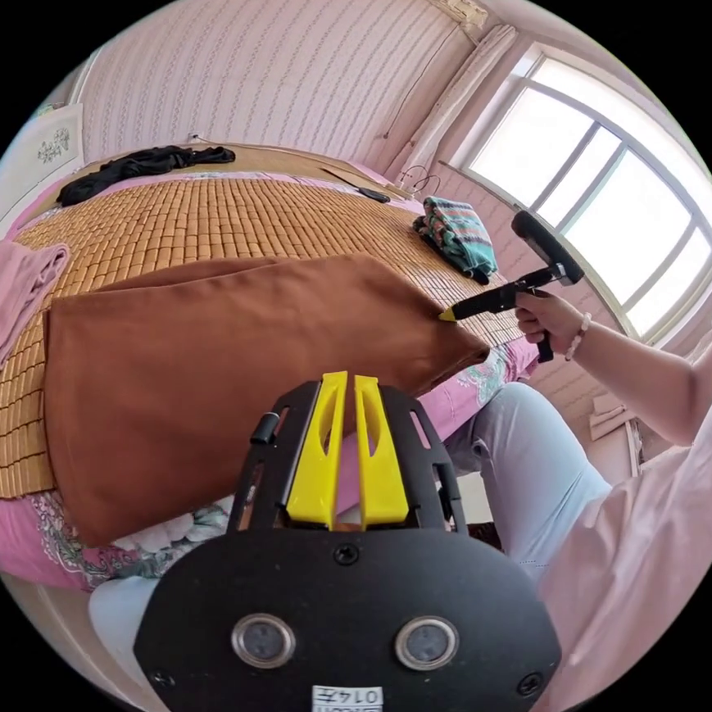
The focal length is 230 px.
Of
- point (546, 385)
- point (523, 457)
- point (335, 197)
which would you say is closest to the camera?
point (523, 457)

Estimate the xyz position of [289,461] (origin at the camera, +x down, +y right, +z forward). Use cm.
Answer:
(3.5, -2.3, 7.1)

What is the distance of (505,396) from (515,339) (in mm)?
296

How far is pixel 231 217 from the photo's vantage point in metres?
0.43

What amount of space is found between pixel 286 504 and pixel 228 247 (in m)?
0.44

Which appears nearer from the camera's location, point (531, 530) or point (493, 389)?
point (531, 530)

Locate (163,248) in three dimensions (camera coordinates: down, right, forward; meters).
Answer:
(-0.196, -0.337, 0.297)

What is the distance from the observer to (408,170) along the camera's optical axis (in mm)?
1647

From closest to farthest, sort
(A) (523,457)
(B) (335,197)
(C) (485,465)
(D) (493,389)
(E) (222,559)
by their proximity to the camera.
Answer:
(E) (222,559) → (A) (523,457) → (C) (485,465) → (D) (493,389) → (B) (335,197)

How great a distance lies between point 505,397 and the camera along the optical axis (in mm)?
429

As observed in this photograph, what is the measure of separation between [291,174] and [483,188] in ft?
5.05

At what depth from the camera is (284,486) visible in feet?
0.21

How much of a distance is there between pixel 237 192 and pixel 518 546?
99.1 cm

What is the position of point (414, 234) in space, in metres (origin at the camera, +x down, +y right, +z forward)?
(-0.466, 0.224, 0.805)

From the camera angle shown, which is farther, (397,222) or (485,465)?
(397,222)

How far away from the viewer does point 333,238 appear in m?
0.53

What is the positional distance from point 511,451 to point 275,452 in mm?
410

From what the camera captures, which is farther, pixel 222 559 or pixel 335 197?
pixel 335 197

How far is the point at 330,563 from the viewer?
0.04 m

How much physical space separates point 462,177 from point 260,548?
2343 millimetres

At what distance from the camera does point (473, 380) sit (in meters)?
0.41

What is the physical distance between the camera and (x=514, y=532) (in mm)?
219

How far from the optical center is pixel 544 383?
4.507 ft
